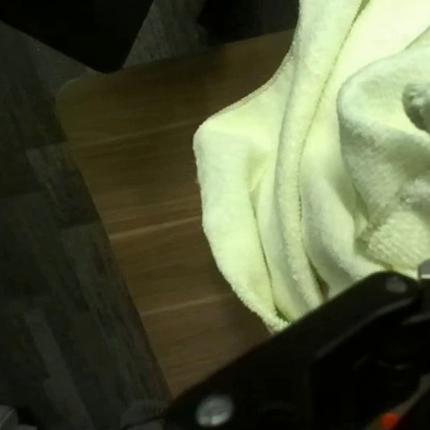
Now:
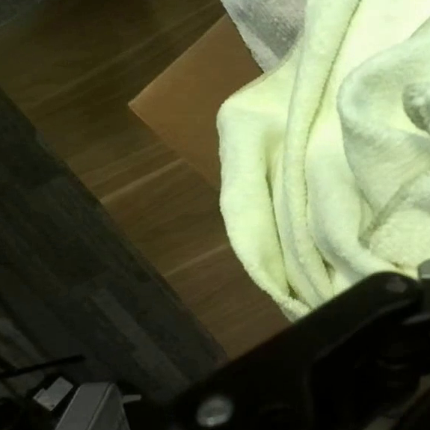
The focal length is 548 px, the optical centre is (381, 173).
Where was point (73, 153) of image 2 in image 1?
[101, 192]
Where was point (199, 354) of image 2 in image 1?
[111, 396]
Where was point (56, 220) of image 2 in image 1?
[17, 232]
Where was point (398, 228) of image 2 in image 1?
moved
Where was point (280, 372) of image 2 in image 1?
on the gripper
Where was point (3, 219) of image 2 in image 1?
out of view
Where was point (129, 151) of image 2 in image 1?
[150, 201]
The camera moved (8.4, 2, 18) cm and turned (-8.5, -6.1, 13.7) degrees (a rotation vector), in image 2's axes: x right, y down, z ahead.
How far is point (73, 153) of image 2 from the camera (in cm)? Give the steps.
Same point in image 1: (101, 192)
Lens distortion: small
Corrected for the turn = (101, 192) rotated by (8.5, 6.1, -13.7) degrees = (173, 168)
Disparity in x = 173 − 73 = 100 px
Pixels from centre = 173 − 381 = -208 px
Depth = (focal length × move right − pixels from centre × move ahead) / disparity = (548 × 8.4 − (-208) × 18) / 100 = (4603.2 − (-3744)) / 100 = 8347.2 / 100 = 83.5 cm
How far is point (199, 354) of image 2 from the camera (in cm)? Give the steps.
Same point in image 1: (111, 396)
Lens distortion: small
Corrected for the turn = (111, 396) rotated by (8.5, 6.1, -13.7) degrees = (236, 345)
Disparity in x = 236 − 199 = 37 px
Pixels from centre = 236 − 381 = -145 px
Depth = (focal length × move right − pixels from centre × move ahead) / disparity = (548 × 8.4 − (-145) × 18) / 37 = (4603.2 − (-2610)) / 37 = 7213.2 / 37 = 195.0 cm
